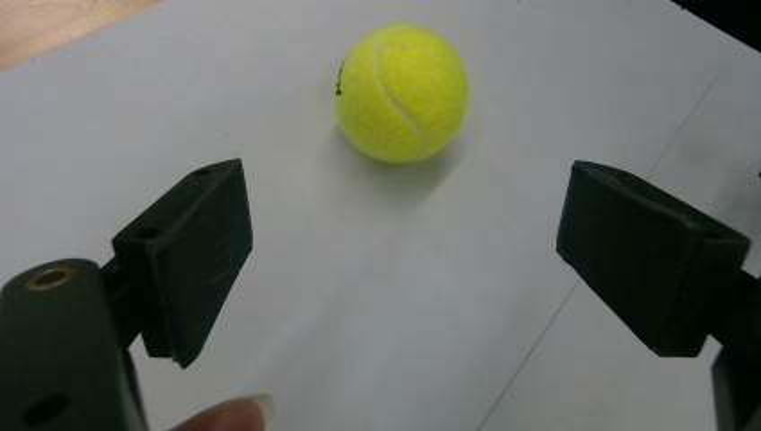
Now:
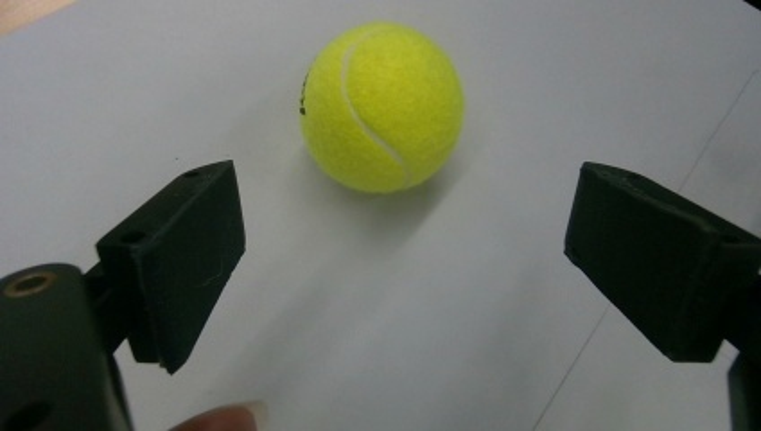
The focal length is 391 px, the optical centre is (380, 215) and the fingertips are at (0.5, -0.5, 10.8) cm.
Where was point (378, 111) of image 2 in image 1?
[402, 88]
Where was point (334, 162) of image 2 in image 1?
[364, 132]
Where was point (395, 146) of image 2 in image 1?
[415, 117]
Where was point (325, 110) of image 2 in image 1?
[359, 88]
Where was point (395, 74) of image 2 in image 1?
[416, 60]
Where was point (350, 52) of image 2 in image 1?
[380, 44]
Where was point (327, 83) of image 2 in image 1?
[361, 67]
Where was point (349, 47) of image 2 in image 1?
[378, 40]
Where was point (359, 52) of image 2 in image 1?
[387, 44]
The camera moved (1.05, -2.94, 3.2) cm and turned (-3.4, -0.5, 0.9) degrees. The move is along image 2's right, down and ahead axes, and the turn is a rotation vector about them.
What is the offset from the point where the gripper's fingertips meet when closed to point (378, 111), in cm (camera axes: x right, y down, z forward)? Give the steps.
Same point in image 1: (402, 88)
Lens distortion: small
Corrected for the turn = (402, 88) rotated by (3.4, 0.5, -0.9) degrees = (404, 61)
Disparity in y = 61 − 111 = -50 px
Pixels from centre = 61 − 215 = -154 px
Depth = (focal length × move down − pixels from centre × move ahead) / disparity = (391 × (-2.94) − (-154) × 3.2) / (-50) = (-1149.54 − (-492.8)) / (-50) = -656.74 / (-50) = 13.1 cm
Right of the camera = (x − centre x) × depth / focal length = (378 − 380) × 13.1 / 391 = -0.1 cm
Down from the camera = (y − centre y) × depth / focal length = (111 − 215) × 13.1 / 391 = -3.5 cm
From the fingertips = (right, down, depth) − fingertips = (-0.1, -3.5, 13.1) − (0.5, -0.5, 10.8) = (-0.6, -3.0, 2.3) cm
Would closing now pinch that exact spot? no
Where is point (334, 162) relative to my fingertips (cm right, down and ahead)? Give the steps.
Same point in image 1: (364, 132)
Lens distortion: small
Corrected for the turn = (364, 132) rotated by (3.4, 0.5, -0.9) degrees = (366, 108)
Disparity in y = 108 − 162 = -54 px
Pixels from centre = 108 − 215 = -107 px
Depth = (focal length × move down − pixels from centre × move ahead) / disparity = (391 × (-2.94) − (-107) × 3.2) / (-54) = (-1149.54 − (-342.4)) / (-54) = -807.14 / (-54) = 14.9 cm
Right of the camera = (x − centre x) × depth / focal length = (334 − 380) × 14.9 / 391 = -1.8 cm
Down from the camera = (y − centre y) × depth / focal length = (162 − 215) × 14.9 / 391 = -2.0 cm
From the fingertips = (right, down, depth) − fingertips = (-1.8, -2.0, 14.9) − (0.5, -0.5, 10.8) = (-2.3, -1.5, 4.1) cm
Would closing now pinch that exact spot? no
